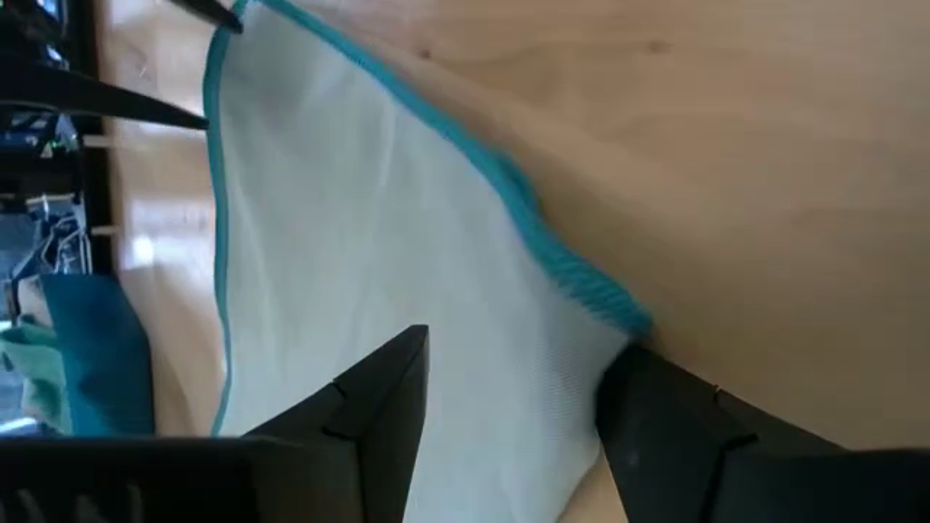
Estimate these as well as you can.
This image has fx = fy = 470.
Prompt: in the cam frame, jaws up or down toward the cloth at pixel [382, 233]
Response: Up

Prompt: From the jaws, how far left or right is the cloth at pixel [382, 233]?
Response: Left by 0.040 metres

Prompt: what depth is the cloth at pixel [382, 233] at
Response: Approximately 0.162 metres

